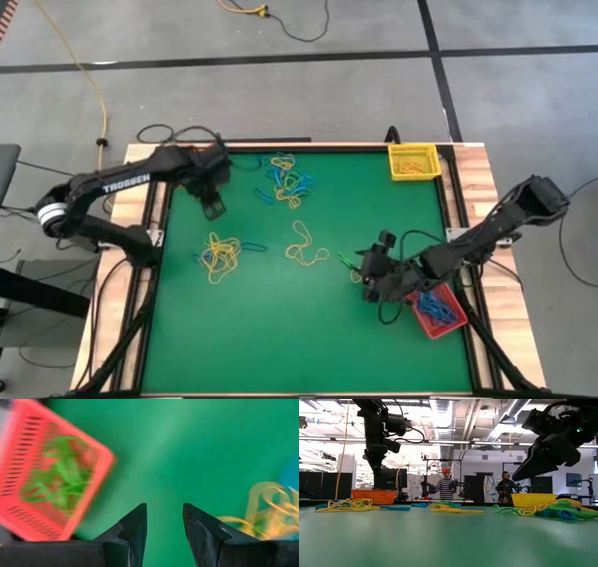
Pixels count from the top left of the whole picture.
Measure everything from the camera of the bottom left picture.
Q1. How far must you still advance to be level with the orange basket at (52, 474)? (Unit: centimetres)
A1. 11.5

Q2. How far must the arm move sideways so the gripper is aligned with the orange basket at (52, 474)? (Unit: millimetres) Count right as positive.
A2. -156

